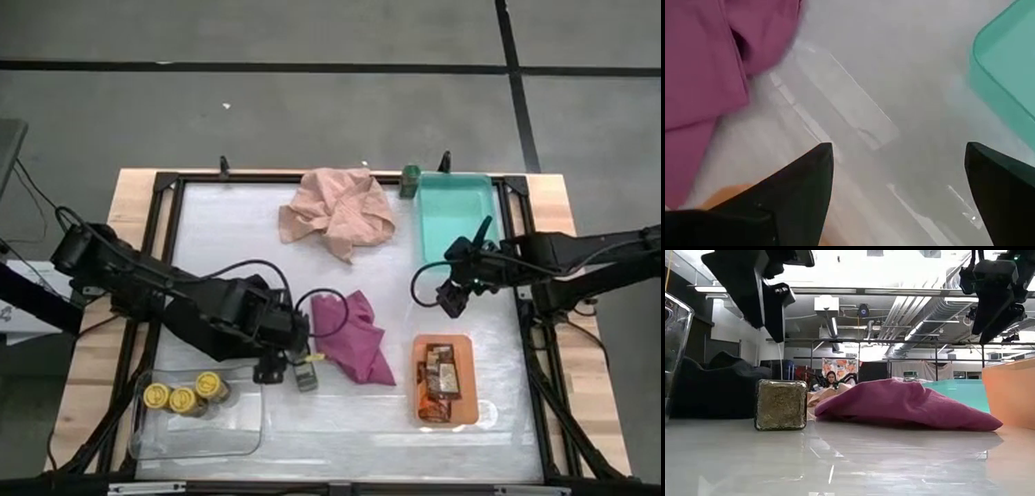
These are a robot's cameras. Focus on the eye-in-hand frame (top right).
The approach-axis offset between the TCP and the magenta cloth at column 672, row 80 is 14.2 cm.
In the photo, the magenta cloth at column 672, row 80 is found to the left of the gripper.
